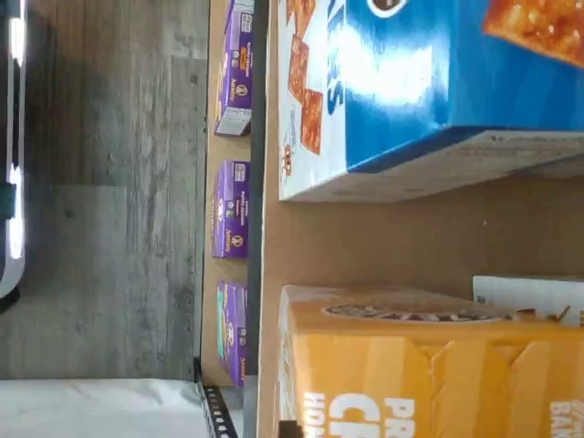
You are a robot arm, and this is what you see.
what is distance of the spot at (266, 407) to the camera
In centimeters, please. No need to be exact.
About 32 cm from the camera.
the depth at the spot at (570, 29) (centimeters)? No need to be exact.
It's 13 cm away.
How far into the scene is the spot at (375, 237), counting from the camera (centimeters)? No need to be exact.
Around 34 cm.
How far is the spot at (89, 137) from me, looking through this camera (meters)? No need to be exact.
Maybe 0.99 m.
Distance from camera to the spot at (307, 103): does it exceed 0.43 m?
no
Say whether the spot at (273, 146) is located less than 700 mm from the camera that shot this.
yes
